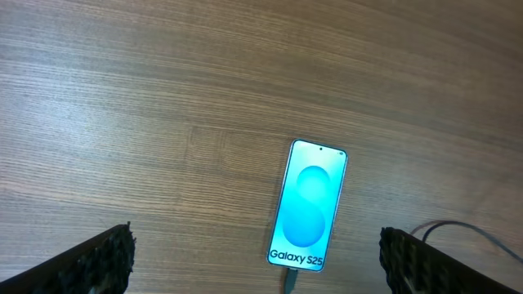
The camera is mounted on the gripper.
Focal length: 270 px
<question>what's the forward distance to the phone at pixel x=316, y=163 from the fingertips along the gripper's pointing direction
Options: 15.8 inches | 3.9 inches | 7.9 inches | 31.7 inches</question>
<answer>7.9 inches</answer>
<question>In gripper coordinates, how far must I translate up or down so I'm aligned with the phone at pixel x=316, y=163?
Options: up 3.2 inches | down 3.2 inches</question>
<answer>down 3.2 inches</answer>
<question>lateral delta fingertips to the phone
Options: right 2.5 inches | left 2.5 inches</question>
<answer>right 2.5 inches</answer>
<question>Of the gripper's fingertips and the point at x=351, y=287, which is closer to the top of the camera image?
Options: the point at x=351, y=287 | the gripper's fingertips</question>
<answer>the gripper's fingertips</answer>
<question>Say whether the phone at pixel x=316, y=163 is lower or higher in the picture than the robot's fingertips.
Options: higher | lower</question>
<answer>higher</answer>
